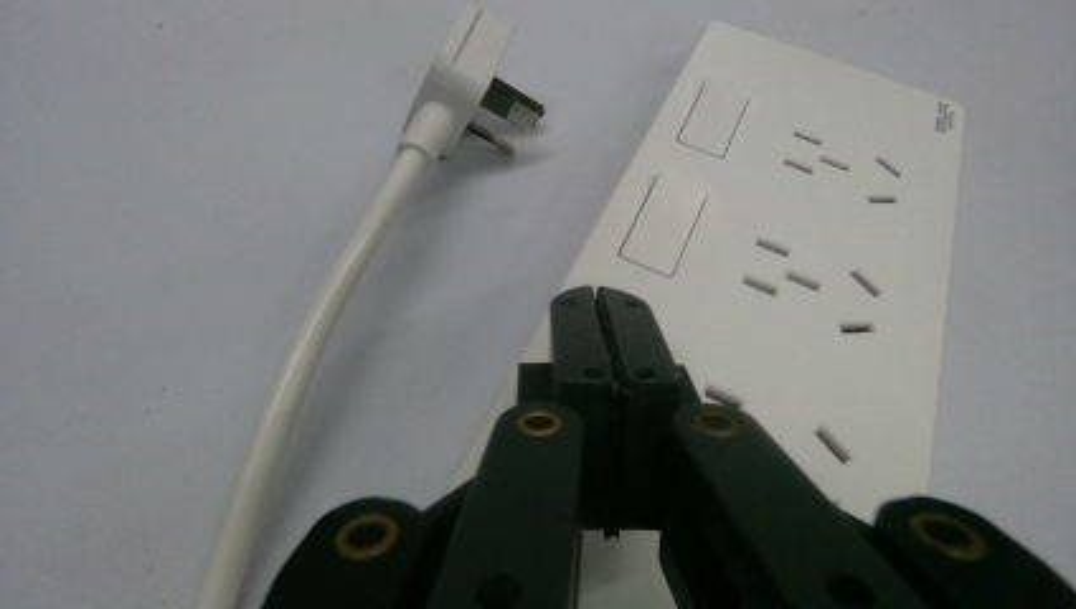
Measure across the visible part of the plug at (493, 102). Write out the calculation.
True size ≈ 3.6 cm
Endpoints: (429, 70), (536, 124)
Size in the image = √((536 - 429)² + (124 - 70)²) = 120 px
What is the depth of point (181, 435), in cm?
12.6
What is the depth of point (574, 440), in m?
0.068
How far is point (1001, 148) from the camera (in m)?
0.196
